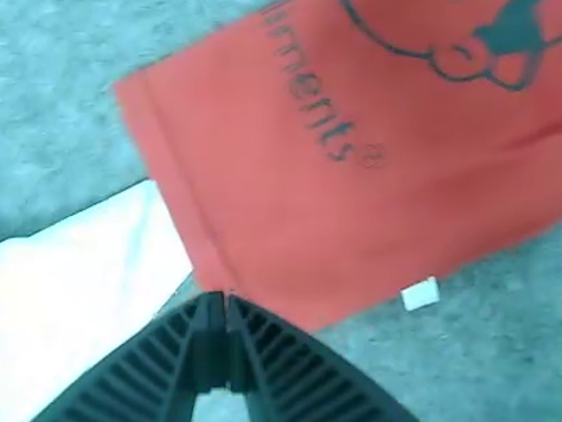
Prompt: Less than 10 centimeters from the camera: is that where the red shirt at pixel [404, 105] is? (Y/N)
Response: N

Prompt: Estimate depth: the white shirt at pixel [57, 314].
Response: I'd estimate 28.5 centimeters.

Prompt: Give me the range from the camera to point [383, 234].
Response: 28.5 centimeters, roughly.

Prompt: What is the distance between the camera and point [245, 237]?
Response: 29.3 centimeters from the camera.

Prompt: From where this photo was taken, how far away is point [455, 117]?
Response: It's roughly 28.1 centimeters from the lens.

